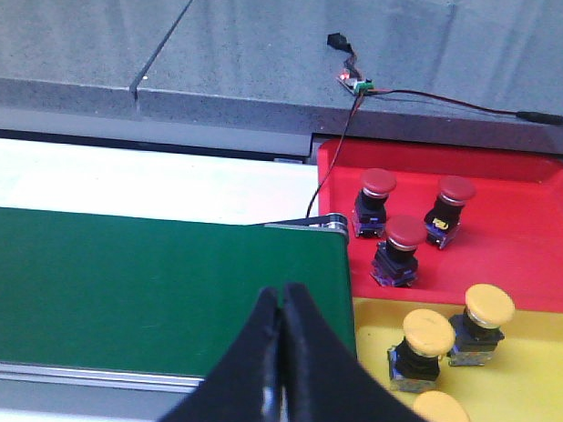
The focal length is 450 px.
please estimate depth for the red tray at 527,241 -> 20.5 inches.
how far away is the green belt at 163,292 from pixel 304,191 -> 10.2 inches.
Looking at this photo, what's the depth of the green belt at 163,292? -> 14.0 inches.
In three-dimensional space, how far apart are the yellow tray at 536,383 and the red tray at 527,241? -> 7.1 inches.
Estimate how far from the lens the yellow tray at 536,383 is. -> 15.5 inches.
